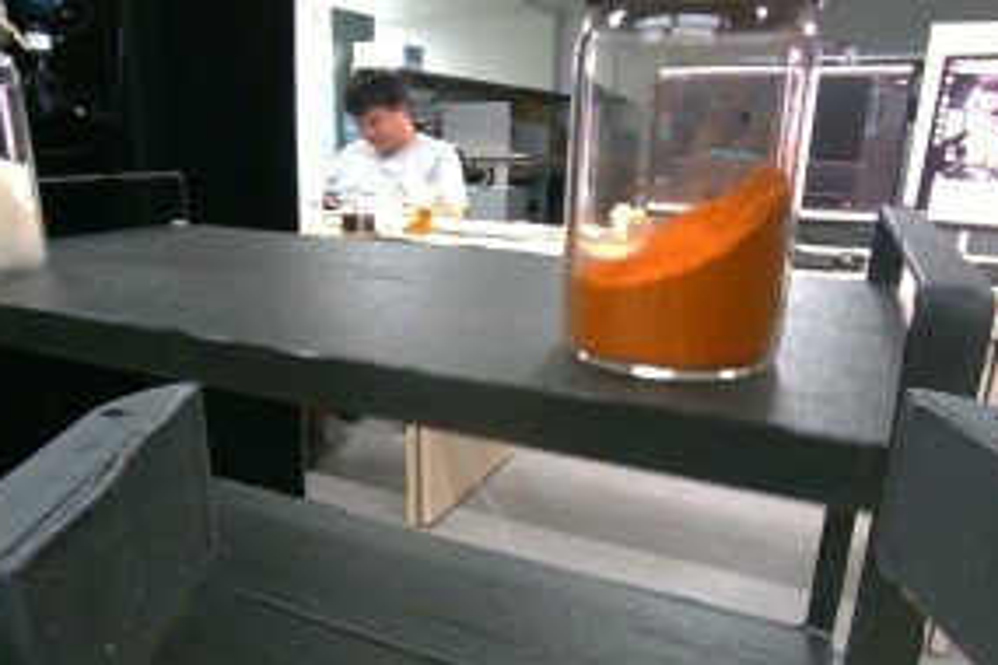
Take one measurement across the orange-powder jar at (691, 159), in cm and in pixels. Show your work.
Real size ≈ 5.3 cm
Endpoints: (568, 151), (799, 167)
Apparent size = √((799 - 568)² + (167 - 151)²) = 232 px
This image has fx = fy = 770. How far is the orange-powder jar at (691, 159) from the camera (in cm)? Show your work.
Depth = focal length · real size / apparent size = 770 · 5.3 / 232 = 17.6 cm
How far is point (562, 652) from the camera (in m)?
0.317
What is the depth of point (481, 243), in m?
1.877
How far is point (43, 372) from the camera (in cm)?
135.9
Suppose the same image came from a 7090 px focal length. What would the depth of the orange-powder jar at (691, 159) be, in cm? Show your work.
Depth = focal length · real size / apparent size = 7090 · 5.3 / 232 = 162.0 cm
